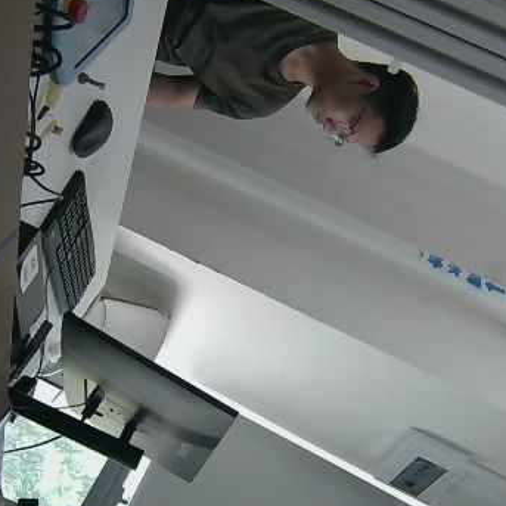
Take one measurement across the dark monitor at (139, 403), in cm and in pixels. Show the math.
Physical span ≈ 31.2 cm
Opposite edges: (60, 356), (214, 447)
Apparent span = √((214 − 60)² + (447 − 356)²) = 179 px
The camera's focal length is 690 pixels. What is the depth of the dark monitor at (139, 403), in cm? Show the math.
Depth = focal length × physical span ÷ apparent span = 690 × 31.2 ÷ 179 = 120.3 cm
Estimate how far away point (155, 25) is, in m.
1.275
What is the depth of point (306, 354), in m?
2.540
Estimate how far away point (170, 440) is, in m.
1.269
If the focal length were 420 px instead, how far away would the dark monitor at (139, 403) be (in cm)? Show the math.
Depth = focal length × physical span ÷ apparent span = 420 × 31.2 ÷ 179 = 73.2 cm
